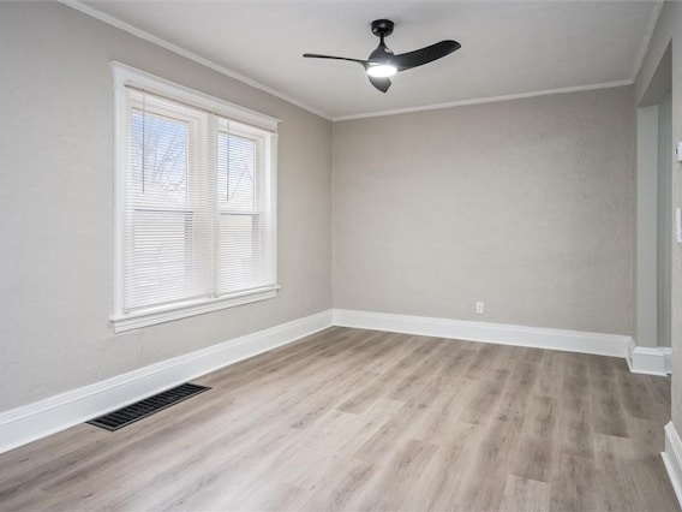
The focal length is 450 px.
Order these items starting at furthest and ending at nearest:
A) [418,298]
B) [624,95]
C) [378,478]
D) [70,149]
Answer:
[418,298] > [624,95] > [70,149] > [378,478]

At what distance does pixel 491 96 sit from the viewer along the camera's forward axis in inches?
197

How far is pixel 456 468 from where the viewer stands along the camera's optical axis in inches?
95.8

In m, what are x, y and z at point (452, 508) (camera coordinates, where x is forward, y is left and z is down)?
(2.07, -0.50, 1.14)

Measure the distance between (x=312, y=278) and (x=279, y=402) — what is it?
2.45m

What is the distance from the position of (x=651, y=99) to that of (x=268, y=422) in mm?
3959

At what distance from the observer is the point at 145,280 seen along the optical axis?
340 cm

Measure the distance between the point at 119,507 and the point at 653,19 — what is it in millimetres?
4317

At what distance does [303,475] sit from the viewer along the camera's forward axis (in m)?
2.33

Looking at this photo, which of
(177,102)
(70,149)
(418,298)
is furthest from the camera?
(418,298)

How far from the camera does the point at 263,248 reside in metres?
4.76

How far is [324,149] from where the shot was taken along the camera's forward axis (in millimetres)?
5852

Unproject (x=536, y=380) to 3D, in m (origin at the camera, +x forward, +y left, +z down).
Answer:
(3.89, -1.65, 1.05)

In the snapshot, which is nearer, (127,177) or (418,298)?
(127,177)

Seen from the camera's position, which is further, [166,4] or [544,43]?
[544,43]

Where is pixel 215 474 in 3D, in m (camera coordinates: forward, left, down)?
(2.33, 0.65, 1.13)

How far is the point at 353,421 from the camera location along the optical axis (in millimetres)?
3022

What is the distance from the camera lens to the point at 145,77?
3.33 m

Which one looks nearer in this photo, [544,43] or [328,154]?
[544,43]

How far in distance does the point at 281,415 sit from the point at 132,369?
1170 millimetres

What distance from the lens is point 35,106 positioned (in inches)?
105

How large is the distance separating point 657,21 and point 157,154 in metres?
3.66

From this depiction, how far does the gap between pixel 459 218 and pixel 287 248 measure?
79.4 inches
